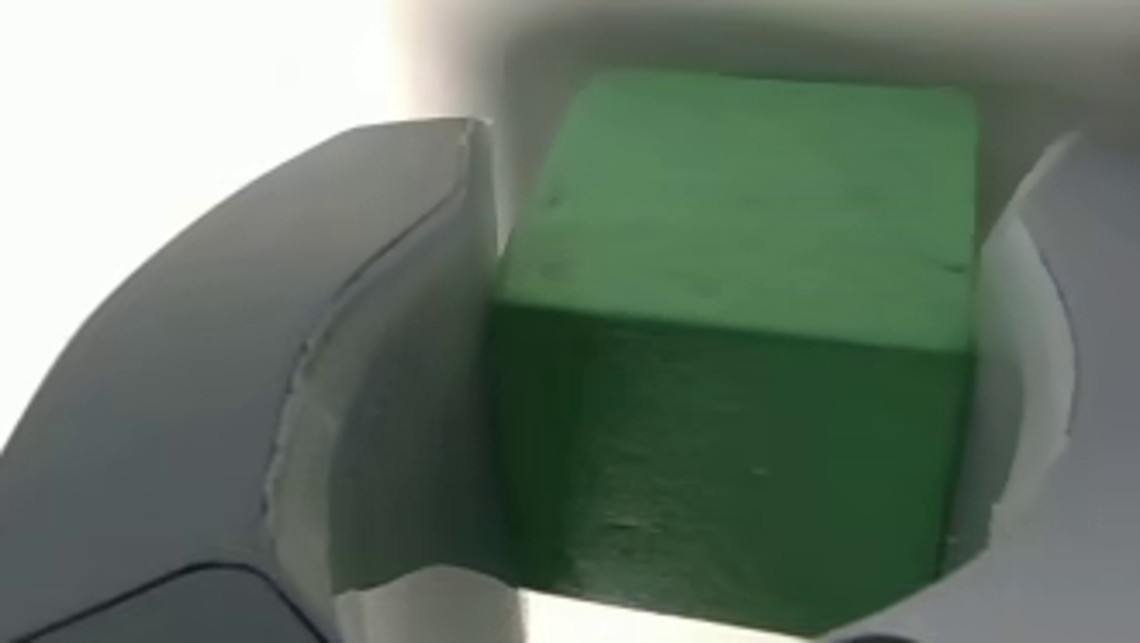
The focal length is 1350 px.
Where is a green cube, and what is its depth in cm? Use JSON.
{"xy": [747, 337], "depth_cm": 10.5}
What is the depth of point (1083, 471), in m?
0.07
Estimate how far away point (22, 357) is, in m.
0.21
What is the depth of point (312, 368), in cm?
8.8
